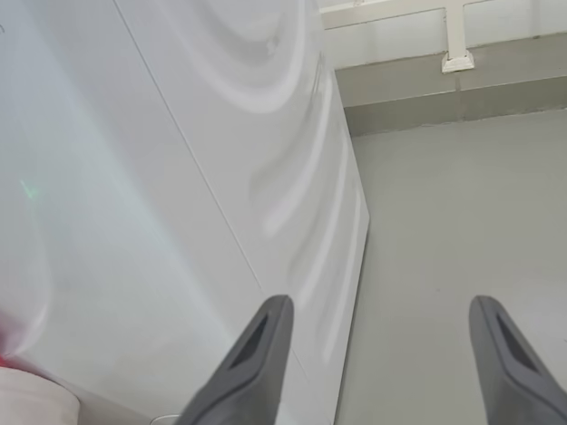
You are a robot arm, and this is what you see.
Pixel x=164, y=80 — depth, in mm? 286 mm.
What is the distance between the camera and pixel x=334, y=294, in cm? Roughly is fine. 55 cm.
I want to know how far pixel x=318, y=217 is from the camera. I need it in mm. 530 mm.
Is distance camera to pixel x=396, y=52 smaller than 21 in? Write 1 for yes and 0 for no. 0
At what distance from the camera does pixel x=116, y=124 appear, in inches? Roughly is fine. 10 in.
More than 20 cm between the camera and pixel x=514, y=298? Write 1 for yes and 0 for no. 1
